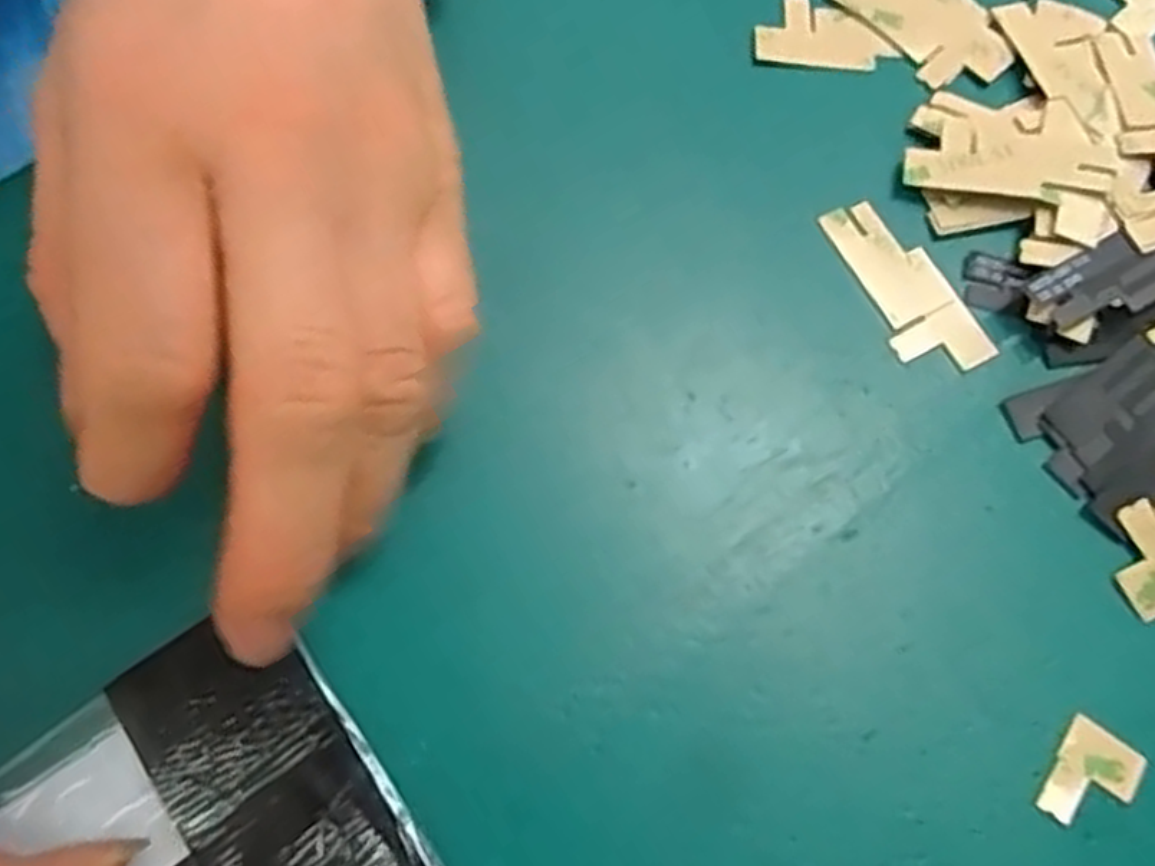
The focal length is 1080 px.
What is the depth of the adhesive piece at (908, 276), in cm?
21.6
